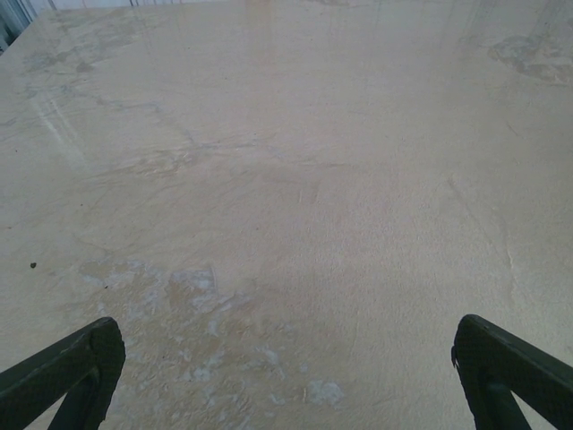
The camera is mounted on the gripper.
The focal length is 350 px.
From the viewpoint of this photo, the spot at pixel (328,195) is 0.21 m away.
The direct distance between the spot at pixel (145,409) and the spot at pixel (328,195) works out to 0.14 m.
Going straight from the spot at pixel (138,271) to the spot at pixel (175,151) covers 0.09 m.
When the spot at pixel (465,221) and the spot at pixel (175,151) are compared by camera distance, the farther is the spot at pixel (175,151).
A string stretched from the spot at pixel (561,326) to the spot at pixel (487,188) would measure 0.08 m.
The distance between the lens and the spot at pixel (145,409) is 0.14 m.
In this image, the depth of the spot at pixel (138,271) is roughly 0.18 m.
